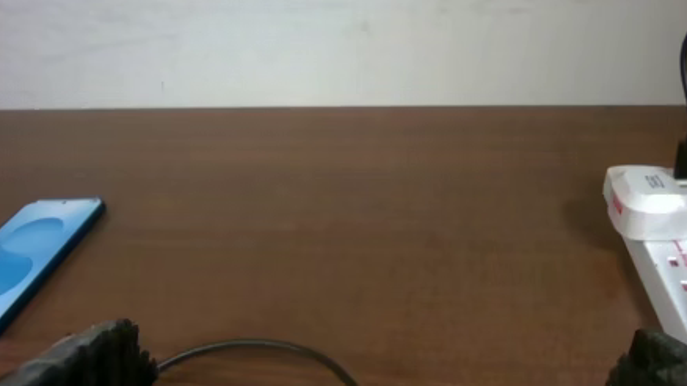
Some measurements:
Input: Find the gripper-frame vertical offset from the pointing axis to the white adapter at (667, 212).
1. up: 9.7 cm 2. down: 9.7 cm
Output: 2
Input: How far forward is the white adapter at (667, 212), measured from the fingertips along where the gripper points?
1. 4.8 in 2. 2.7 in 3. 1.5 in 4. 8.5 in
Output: 4
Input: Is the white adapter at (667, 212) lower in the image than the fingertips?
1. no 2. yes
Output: 1
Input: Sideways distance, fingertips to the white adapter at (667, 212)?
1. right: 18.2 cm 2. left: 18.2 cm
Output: 1
